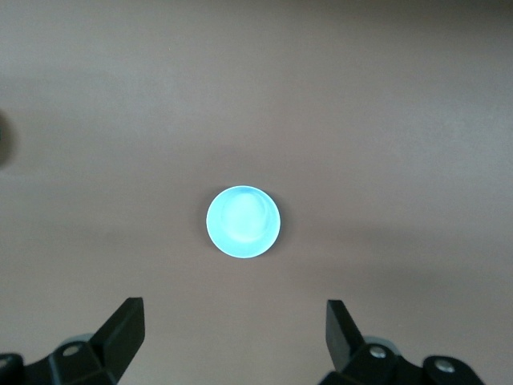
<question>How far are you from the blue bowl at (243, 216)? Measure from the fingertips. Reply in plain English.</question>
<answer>The fingertips are 37.9 centimeters from the blue bowl.</answer>
